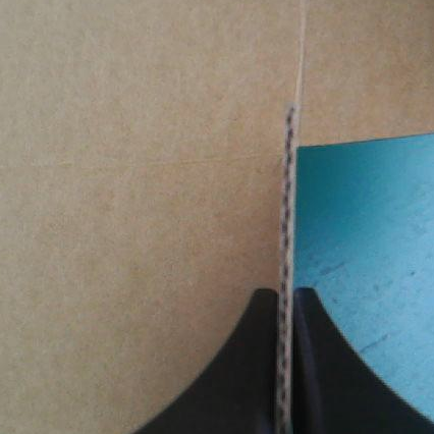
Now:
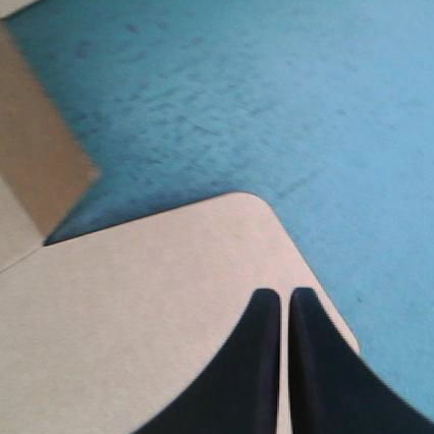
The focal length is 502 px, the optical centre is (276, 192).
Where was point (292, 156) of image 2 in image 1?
[358, 311]
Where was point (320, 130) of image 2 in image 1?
[386, 287]
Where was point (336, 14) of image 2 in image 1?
[400, 181]
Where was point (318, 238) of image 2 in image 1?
hidden
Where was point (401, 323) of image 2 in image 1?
out of view
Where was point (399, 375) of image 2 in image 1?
out of view
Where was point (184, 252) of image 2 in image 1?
hidden
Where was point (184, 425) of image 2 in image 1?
on the gripper
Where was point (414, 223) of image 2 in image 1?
out of view
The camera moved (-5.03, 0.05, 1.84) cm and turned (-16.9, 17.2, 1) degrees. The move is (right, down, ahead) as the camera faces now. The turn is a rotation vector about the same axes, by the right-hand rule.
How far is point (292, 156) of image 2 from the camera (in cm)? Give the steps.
Same point in image 1: (358, 311)
Lens distortion: small
With the camera's turn undone = (358, 311) rotated by (16.9, -17.2, -1) degrees = (206, 159)
Disparity in x = 206 − 292 = -86 px
Pixels from centre = 206 − 276 = -70 px
Depth = (focal length × move right − pixels from centre × move ahead) / disparity = (502 × (-5.03) − (-70) × 1.84) / (-86) = (-2525.06 − (-128.8)) / (-86) = -2396.26 / (-86) = 27.9 cm
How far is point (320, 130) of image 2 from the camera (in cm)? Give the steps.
Same point in image 1: (386, 287)
Lens distortion: small
With the camera's turn undone = (386, 287) rotated by (16.9, -17.2, -1) degrees = (232, 136)
Disparity in x = 232 − 320 = -88 px
Pixels from centre = 232 − 276 = -44 px
Depth = (focal length × move right − pixels from centre × move ahead) / disparity = (502 × (-5.03) − (-44) × 1.84) / (-88) = (-2525.06 − (-80.96)) / (-88) = -2444.1 / (-88) = 27.8 cm
